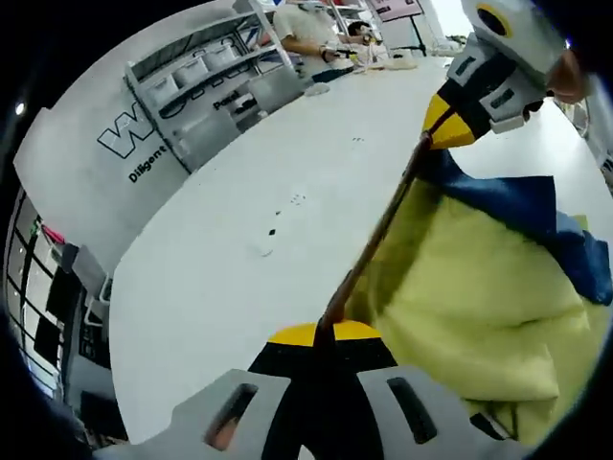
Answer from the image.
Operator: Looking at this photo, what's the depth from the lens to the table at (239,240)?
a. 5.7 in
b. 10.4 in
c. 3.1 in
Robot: b
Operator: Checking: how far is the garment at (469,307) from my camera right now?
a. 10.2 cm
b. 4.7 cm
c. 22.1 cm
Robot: a
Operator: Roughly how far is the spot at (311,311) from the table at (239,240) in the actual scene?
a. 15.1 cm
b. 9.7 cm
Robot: a
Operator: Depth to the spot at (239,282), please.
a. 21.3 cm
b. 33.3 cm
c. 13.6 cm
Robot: a
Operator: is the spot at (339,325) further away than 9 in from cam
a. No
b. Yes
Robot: a
